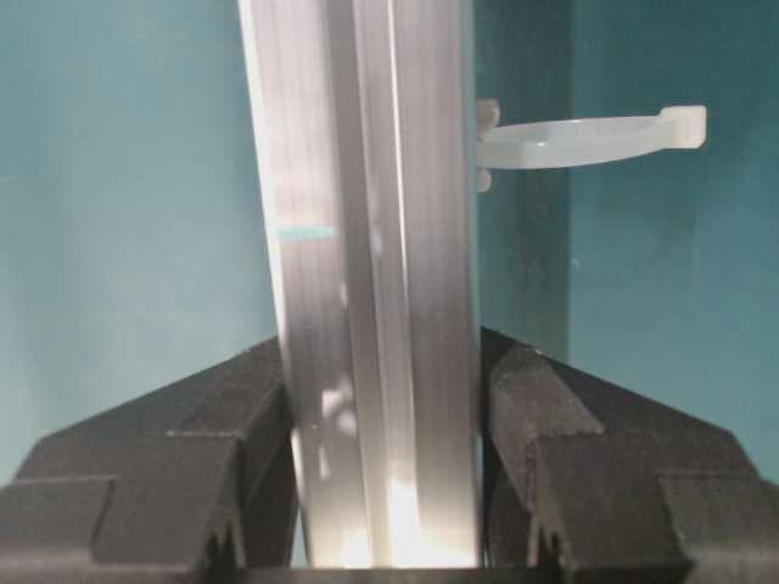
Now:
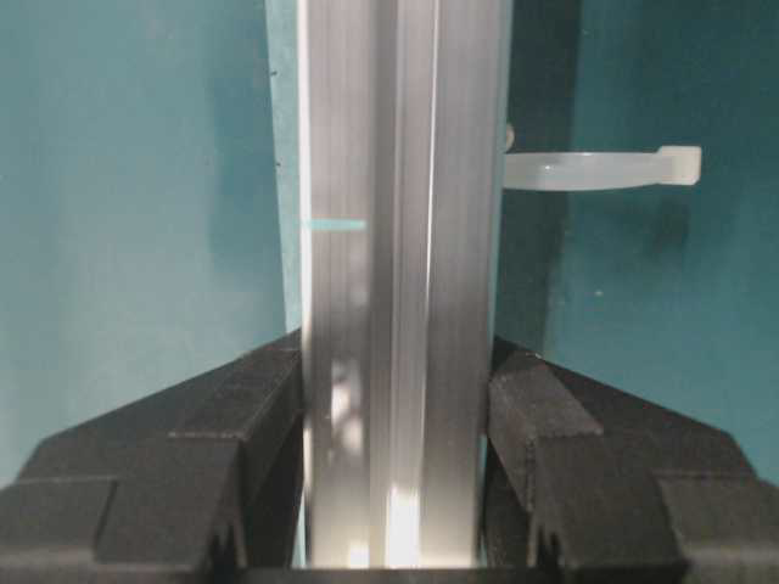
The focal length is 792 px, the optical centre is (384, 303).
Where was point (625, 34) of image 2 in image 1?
out of view
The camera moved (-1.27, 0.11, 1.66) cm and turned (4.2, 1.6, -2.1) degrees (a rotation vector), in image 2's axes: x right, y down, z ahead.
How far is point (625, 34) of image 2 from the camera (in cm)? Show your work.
In image 1: out of view, so can't triangulate
Depth ≈ 17.3 cm
